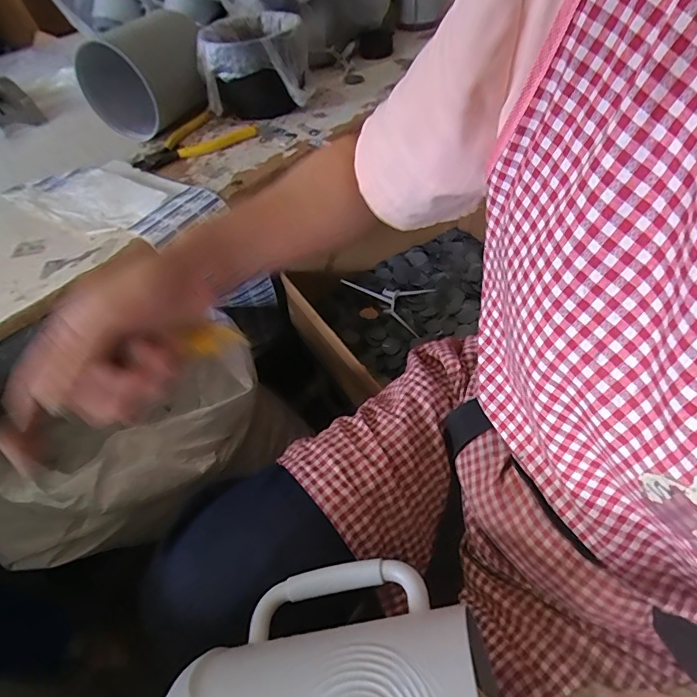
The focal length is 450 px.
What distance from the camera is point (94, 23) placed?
0.809m

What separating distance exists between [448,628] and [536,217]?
22.0 centimetres

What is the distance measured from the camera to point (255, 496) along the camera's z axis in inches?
14.62

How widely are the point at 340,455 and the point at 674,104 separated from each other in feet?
1.045

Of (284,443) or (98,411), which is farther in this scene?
(284,443)

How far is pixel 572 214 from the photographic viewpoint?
214 millimetres

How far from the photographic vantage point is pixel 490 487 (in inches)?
14.45

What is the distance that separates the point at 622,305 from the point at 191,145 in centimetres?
64.4

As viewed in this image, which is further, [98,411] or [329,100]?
[329,100]

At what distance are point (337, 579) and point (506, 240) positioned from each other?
25.2 centimetres

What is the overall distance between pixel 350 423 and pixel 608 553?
0.228m

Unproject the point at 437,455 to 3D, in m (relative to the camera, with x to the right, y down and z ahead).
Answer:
(0.082, 0.098, 0.417)

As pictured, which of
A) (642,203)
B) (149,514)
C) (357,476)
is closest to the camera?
(642,203)

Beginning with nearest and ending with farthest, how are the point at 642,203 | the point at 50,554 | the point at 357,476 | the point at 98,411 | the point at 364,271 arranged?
the point at 642,203 < the point at 98,411 < the point at 357,476 < the point at 50,554 < the point at 364,271

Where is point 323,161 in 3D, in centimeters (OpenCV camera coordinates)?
(-2.2, -16.5, 40.0)

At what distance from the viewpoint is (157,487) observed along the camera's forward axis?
56.0 centimetres

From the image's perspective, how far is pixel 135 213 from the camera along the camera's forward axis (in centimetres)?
55.6

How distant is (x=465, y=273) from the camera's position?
83.2 cm

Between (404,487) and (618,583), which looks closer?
(618,583)

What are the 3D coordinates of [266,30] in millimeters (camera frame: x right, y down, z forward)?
(-128, -496, 708)

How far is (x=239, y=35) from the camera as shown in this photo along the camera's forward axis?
714mm

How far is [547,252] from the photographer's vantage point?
0.757ft

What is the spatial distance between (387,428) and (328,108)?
551 mm
